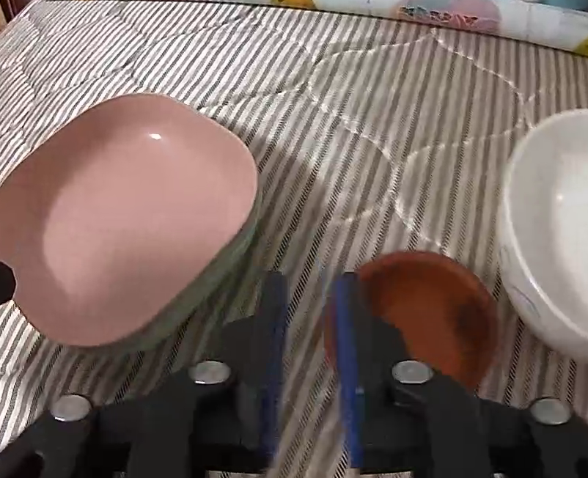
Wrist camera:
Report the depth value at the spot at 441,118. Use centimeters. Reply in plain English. The camera depth at the spot at 441,118 is 26.4 cm.
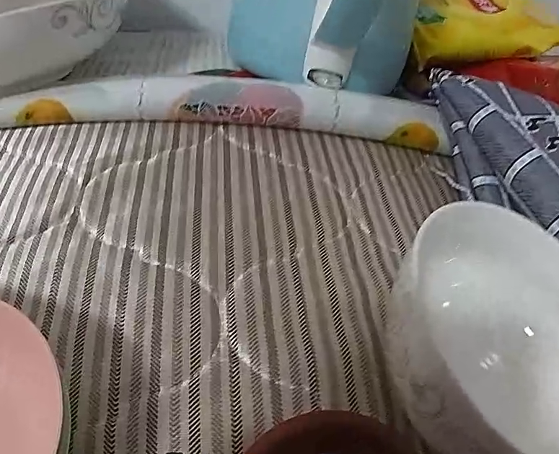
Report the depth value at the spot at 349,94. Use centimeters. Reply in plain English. The camera depth at the spot at 349,94 is 29.1 cm.
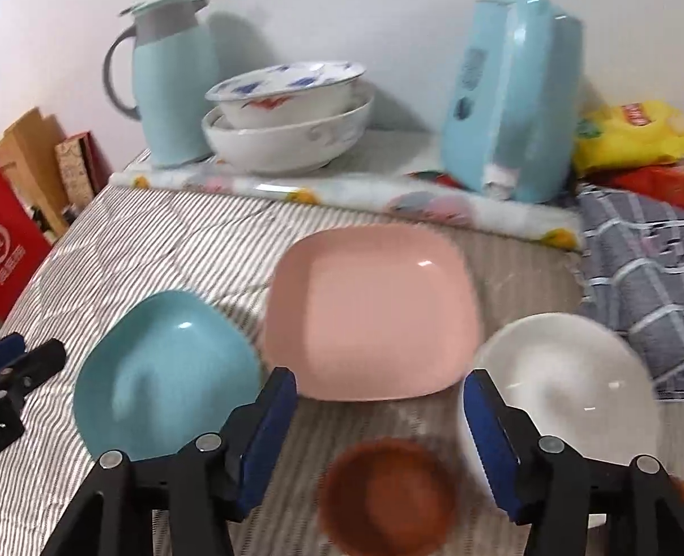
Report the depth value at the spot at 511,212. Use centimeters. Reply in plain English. The camera depth at the spot at 511,212 is 27.8 cm.
